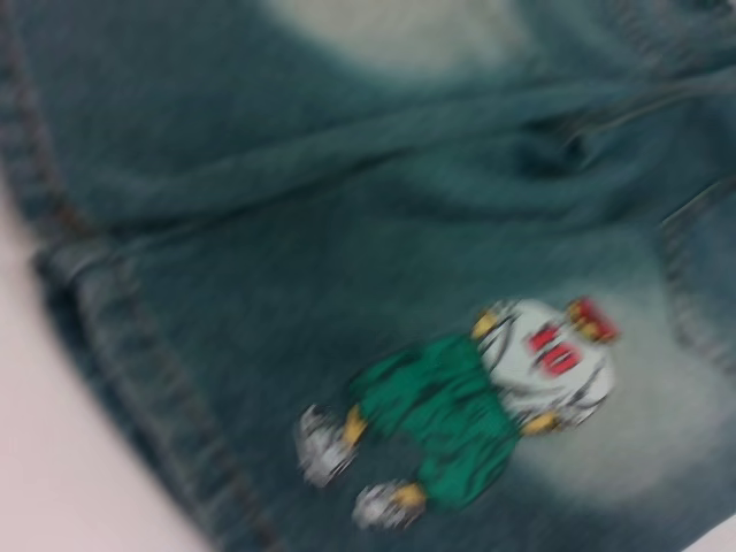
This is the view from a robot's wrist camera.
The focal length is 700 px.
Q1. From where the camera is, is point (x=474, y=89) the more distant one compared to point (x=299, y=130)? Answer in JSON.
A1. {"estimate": true}

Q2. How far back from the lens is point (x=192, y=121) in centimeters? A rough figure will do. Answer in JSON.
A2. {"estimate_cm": 27}

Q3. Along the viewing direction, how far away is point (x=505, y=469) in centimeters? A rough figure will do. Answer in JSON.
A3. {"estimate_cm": 27}

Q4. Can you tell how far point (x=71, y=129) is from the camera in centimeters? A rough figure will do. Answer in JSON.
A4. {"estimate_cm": 24}

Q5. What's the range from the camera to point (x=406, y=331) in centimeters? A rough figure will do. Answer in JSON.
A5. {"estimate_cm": 27}

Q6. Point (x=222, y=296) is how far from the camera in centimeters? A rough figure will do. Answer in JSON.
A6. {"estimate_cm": 24}

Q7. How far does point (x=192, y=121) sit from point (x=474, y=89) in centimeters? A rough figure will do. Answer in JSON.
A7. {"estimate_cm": 15}

